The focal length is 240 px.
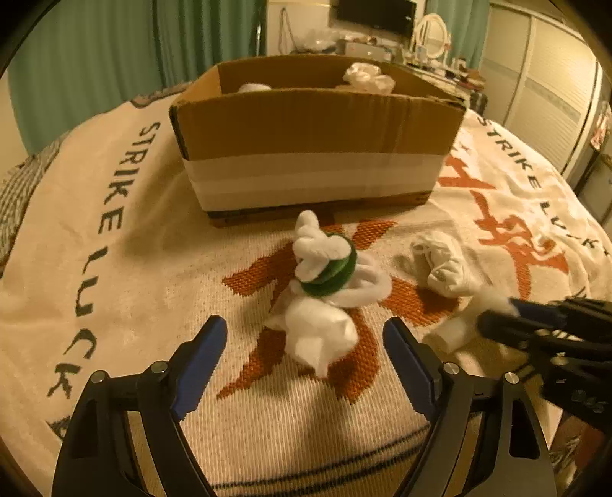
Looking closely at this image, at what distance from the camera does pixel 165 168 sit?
23.4cm

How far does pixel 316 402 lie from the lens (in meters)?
0.114

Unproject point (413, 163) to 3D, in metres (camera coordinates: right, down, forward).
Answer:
(0.086, -0.073, 0.160)

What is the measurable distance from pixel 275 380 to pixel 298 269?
6.6 centimetres

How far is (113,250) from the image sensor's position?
0.577 feet

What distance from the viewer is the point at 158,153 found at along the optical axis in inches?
9.89

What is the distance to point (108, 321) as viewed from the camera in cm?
13.9

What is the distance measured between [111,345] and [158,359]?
5.1 centimetres

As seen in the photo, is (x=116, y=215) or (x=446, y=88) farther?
(x=446, y=88)

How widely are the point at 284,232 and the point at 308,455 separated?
6.05 inches

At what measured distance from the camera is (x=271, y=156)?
138 mm

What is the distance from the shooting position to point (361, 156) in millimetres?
147

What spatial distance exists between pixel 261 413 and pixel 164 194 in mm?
222

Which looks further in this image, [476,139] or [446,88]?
[446,88]

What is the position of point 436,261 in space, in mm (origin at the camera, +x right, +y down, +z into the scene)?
(96, 3, 151)

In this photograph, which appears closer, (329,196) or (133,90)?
(329,196)

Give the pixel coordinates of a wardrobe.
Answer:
(536, 91)

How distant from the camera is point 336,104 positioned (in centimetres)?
11.4
